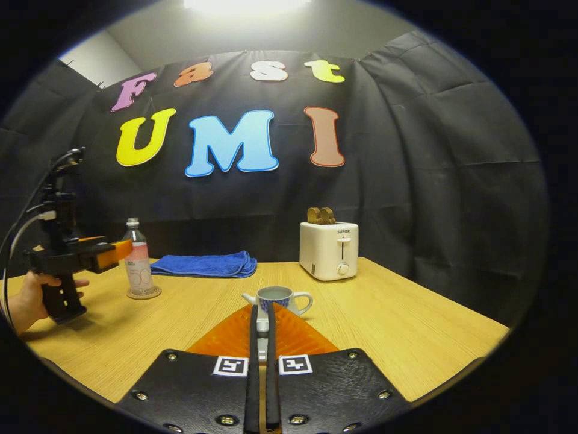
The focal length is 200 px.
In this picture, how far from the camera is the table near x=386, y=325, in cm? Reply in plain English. Roughly 24.7 cm from the viewpoint.
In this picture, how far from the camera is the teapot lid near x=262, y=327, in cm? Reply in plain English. Roughly 9.9 cm from the viewpoint.
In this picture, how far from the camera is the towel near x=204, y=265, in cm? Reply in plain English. Roughly 54.3 cm from the viewpoint.
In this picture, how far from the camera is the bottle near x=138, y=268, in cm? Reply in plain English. Roughly 30.6 cm from the viewpoint.
